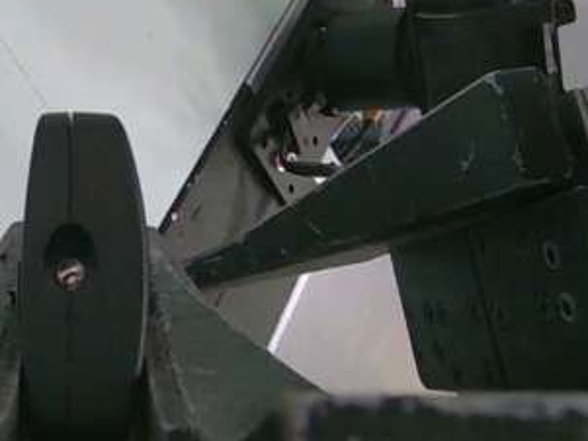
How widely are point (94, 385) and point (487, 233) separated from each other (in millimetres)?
124

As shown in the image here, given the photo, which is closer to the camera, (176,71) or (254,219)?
(176,71)

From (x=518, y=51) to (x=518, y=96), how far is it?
30.9 cm

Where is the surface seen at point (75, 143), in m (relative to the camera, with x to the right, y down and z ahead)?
(-0.026, -0.009, 0.097)

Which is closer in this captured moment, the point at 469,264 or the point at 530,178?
the point at 530,178

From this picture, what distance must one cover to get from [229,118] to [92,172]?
39.0cm

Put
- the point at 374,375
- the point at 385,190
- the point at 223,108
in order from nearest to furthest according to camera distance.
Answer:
the point at 385,190 → the point at 223,108 → the point at 374,375

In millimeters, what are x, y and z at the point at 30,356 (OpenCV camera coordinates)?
(-28, 15, 87)

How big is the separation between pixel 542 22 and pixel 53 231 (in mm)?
398

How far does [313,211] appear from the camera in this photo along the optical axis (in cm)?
19.9

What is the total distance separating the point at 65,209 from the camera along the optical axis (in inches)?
3.70

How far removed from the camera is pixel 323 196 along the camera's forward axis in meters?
0.197

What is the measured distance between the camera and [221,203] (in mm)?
482

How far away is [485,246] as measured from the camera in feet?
0.649

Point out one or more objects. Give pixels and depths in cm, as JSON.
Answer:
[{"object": "remote control", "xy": [83, 256], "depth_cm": 9.4}]

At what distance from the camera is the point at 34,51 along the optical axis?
359 mm

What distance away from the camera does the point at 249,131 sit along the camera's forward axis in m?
0.490

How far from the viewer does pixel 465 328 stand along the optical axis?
212 millimetres
